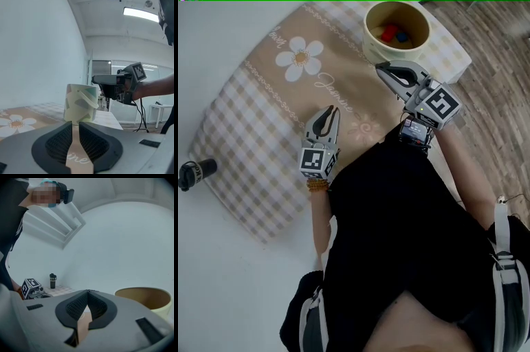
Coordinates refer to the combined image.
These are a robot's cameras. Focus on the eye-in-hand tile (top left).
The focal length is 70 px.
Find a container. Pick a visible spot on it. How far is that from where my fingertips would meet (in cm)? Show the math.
Where the fingertips would meet: at (82, 117), depth ≈ 11.0 cm
Container: at (80, 104), depth ≈ 29.9 cm
Forward = object depth − fingertip depth = 29.9 − 11.0 = 18.9 cm
Right of the fingertips ≈ 0.5 cm
Down from the fingertips ≈ 2.9 cm
Straight-line distance = √(forward² + right² + down²) = √(18.9² + 0.5² + 2.9²) = 19.1 cm
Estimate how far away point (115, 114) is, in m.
2.523
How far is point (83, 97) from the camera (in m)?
0.299
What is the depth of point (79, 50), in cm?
167.1
